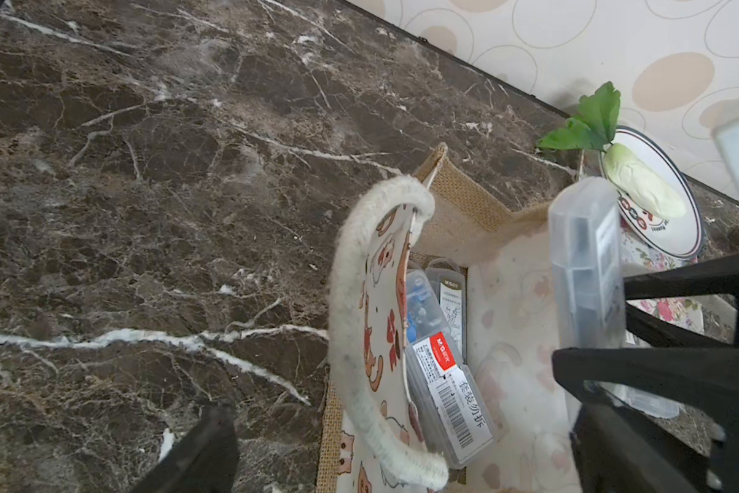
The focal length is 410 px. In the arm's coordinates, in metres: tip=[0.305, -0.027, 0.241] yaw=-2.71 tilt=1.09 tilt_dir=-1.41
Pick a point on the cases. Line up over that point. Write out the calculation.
Cases: at (441, 372)
Spot straight below the gripper: (248, 457)
Gap right in the picture ≈ 0.116 m
Gap up in the picture ≈ 0.048 m
Picture right, in the arm's axes = (cos(yaw), sin(yaw)) = (cos(-2.71), sin(-2.71)) = (-0.908, -0.418)
Picture up, in the arm's axes = (-sin(yaw), cos(yaw)) = (0.418, -0.908)
Move = gap right × picture right + gap up × picture up = 0.116 × (-0.908, -0.418) + 0.048 × (0.418, -0.908) = (-0.085, -0.092) m
Target = tip + move = (0.305, -0.027) + (-0.085, -0.092) = (0.220, -0.119) m
Distance to move = √((-0.085)² + (-0.092)²) = 0.125 m
Lined up before the move (within 0.02 m)? 0.125 ≥ 0.02, so no
